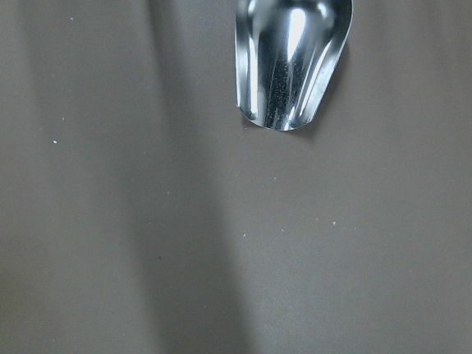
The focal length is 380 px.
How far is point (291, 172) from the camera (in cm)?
34.9
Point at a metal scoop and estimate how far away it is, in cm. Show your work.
Location: (294, 5)
Opposite edges: (236, 45), (343, 45)
Size in pixels = 343 - 236 = 107 px
Real size ≈ 9.2 cm
Depth = focal length × real size / size in pixels = 380 × 9.2 / 107 = 32.7 cm
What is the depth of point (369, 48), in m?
0.34
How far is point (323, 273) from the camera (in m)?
0.35
